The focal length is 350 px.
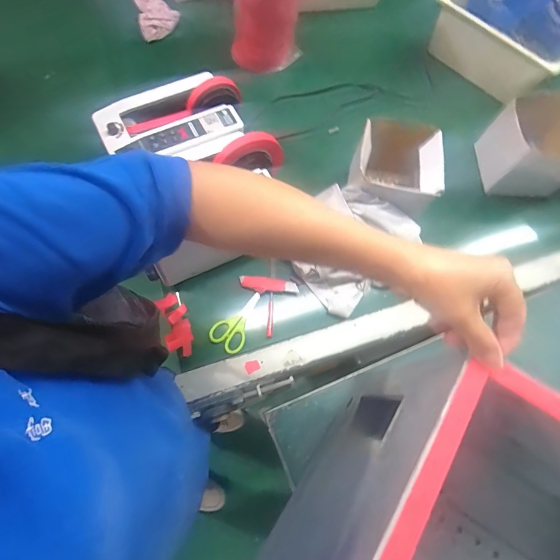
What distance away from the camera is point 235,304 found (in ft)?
1.924

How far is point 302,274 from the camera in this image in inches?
23.57

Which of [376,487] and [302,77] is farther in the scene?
[302,77]

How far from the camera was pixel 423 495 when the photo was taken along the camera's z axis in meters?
0.235

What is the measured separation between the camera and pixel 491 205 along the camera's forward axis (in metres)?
0.697

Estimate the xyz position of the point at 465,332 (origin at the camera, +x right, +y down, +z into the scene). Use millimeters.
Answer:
(131, 38, 252)

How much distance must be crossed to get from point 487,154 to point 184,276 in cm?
61.6

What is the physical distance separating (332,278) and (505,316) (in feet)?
1.153

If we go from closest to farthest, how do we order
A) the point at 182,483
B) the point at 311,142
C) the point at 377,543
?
1. the point at 377,543
2. the point at 182,483
3. the point at 311,142

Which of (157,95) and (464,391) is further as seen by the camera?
(157,95)

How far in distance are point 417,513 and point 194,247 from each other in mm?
455

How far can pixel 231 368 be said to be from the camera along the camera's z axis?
0.545m

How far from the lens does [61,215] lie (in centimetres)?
20.7

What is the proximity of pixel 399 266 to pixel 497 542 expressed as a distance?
51.7 cm

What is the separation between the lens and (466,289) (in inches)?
9.56

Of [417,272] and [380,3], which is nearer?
[417,272]

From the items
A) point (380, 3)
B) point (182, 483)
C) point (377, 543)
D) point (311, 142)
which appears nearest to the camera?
point (377, 543)

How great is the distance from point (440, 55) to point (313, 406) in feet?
2.771

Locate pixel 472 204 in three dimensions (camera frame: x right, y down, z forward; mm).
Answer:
(354, -140, 661)

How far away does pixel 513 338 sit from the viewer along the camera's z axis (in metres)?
0.259

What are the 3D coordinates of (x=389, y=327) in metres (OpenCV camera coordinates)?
(0.181, 0.080, 0.586)

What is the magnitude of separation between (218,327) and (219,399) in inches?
4.45

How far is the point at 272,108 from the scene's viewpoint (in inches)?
29.78
